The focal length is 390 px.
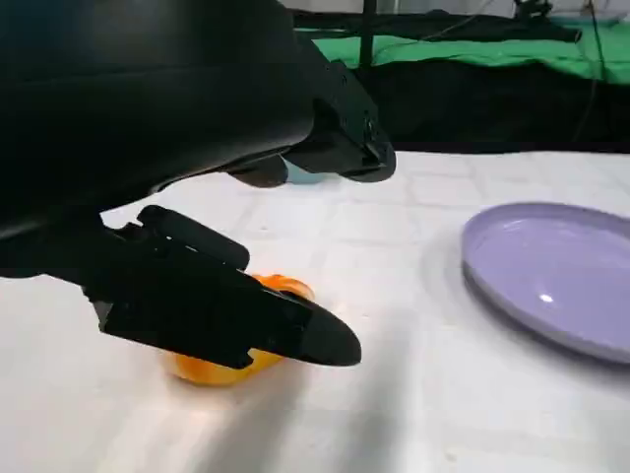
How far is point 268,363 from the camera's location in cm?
25.0

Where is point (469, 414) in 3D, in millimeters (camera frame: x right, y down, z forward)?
(87, 103, 224)

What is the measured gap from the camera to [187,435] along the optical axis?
0.213 m

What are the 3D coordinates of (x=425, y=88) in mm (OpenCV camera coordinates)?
(215, -307, 788)

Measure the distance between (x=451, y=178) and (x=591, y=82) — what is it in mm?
470

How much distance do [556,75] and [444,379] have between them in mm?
748

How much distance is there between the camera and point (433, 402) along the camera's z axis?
23.1 centimetres

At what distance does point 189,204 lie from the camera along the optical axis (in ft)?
1.467

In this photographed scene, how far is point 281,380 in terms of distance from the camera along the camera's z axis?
24.4 centimetres

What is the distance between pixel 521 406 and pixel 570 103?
29.49 inches

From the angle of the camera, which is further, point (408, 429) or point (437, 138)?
point (437, 138)

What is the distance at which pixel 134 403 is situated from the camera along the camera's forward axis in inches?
9.01

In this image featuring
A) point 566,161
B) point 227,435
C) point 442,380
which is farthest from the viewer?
point 566,161

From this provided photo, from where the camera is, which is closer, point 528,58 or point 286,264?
point 286,264

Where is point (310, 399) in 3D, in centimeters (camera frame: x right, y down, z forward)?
(-0.6, 9.8, 23.3)

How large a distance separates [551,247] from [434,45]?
650 millimetres

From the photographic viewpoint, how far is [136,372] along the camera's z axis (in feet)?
0.812

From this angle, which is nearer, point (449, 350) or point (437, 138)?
point (449, 350)

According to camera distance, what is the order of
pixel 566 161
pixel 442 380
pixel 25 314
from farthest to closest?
pixel 566 161 > pixel 25 314 > pixel 442 380

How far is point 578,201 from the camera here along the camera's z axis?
45.7 centimetres

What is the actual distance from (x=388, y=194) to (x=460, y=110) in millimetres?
444

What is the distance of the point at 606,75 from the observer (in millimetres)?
725

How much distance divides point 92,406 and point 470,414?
0.729 feet
